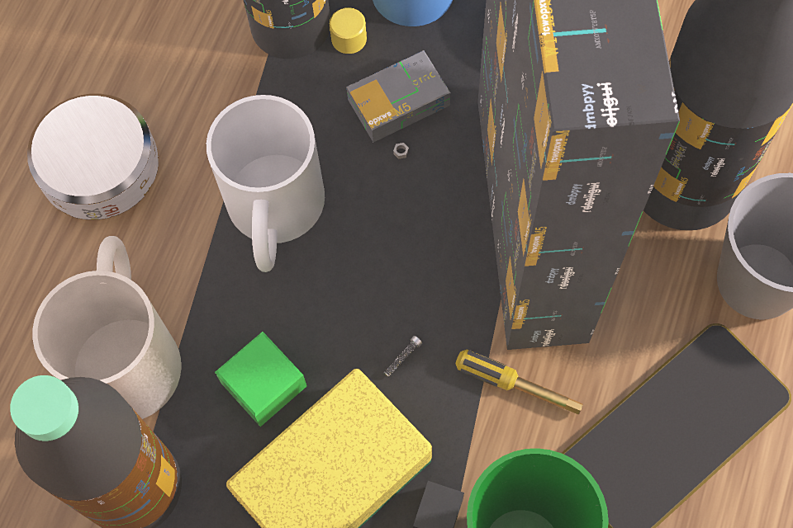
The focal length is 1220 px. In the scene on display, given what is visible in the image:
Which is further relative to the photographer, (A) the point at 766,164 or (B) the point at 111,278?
(A) the point at 766,164

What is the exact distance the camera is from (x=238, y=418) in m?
0.80

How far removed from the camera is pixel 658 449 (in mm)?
778

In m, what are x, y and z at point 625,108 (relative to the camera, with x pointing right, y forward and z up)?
(0.098, 0.525, 0.067)

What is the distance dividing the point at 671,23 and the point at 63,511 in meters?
0.55

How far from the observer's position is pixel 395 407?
76.4 centimetres

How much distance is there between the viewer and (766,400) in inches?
31.04

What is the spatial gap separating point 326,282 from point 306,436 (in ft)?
0.40

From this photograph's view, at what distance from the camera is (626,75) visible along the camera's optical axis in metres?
0.53

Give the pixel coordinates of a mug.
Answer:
(108, 333)

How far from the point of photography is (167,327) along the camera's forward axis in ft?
2.71

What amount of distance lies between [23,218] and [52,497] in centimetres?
20.0

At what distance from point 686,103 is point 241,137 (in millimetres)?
298

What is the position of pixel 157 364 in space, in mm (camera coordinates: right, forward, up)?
(-147, 754, -62)

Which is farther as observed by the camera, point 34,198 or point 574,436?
point 34,198

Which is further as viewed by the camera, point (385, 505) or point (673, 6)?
point (673, 6)

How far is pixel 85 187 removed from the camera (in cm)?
82.5

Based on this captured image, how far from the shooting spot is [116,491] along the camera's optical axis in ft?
2.20

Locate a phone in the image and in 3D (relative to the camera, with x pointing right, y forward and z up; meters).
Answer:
(679, 427), at (0.181, 0.783, -0.105)
